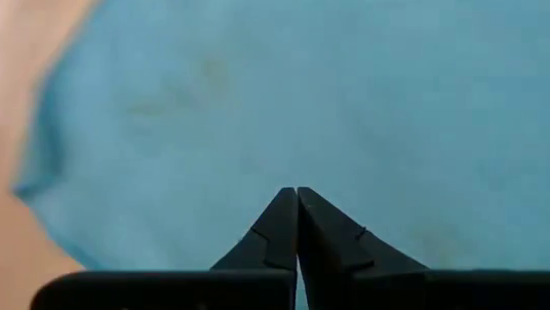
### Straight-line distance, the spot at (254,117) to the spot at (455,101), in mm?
About 101 mm.

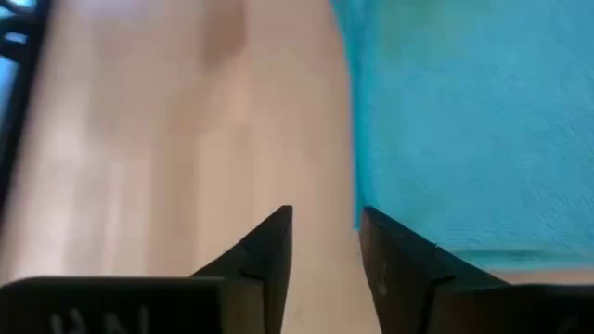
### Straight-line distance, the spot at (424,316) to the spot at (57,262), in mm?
About 306 mm.

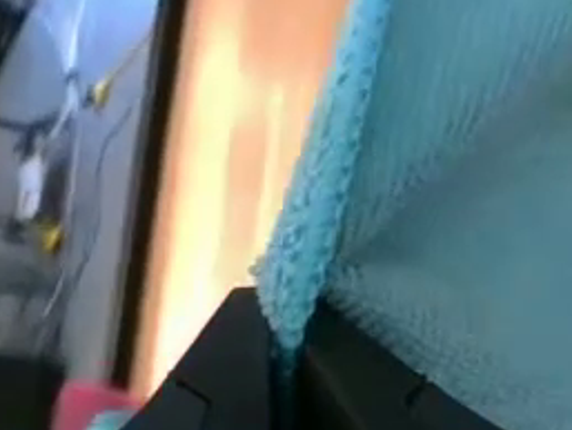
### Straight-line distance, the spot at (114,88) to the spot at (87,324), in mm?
About 1073 mm.

